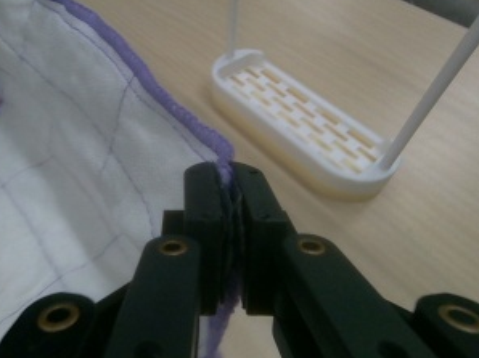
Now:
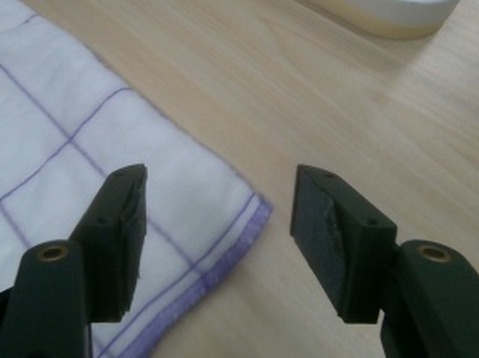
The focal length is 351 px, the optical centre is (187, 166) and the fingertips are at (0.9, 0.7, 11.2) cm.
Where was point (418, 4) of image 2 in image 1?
[353, 181]
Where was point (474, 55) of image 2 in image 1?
[403, 224]
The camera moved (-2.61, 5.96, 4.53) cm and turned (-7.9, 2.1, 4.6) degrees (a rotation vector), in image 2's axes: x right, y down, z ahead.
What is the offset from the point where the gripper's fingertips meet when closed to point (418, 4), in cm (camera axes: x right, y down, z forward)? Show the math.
Match in image 1: (353, 181)
Lens distortion: small
With the camera's turn undone = (353, 181) rotated by (7.9, -2.1, -4.6) degrees = (337, 120)
Parallax in y = 120 − 4 = 116 px
Pixels from centre = 120 − 166 = -46 px
Depth = (focal length × move down − pixels from centre × move ahead) / parallax = (351 × 5.96 − (-46) × 4.53) / 116 = (2091.96 − (-208.38)) / 116 = 2300.34 / 116 = 19.8 cm
Right of the camera ≈ 13.2 cm
Down from the camera ≈ -9.3 cm
From the fingertips = (right, down, depth) − fingertips = (13.2, -9.3, 19.8) − (0.9, 0.7, 11.2) = (12.3, -10.0, 8.6) cm
If I closed now, would that point be between the fingertips? no
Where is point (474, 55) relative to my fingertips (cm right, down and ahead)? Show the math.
Match in image 1: (403, 224)
Lens distortion: small
With the camera's turn undone = (403, 224) rotated by (7.9, -2.1, -4.6) degrees = (386, 158)
Parallax in y = 158 − 55 = 103 px
Pixels from centre = 158 − 166 = -8 px
Depth = (focal length × move down − pixels from centre × move ahead) / parallax = (351 × 5.96 − (-8) × 4.53) / 103 = (2091.96 − (-36.24)) / 103 = 2128.2 / 103 = 20.7 cm
Right of the camera ≈ 17.2 cm
Down from the camera ≈ -6.7 cm
From the fingertips = (right, down, depth) − fingertips = (17.2, -6.7, 20.7) − (0.9, 0.7, 11.2) = (16.3, -7.4, 9.5) cm
If I closed now, would that point be between the fingertips? no
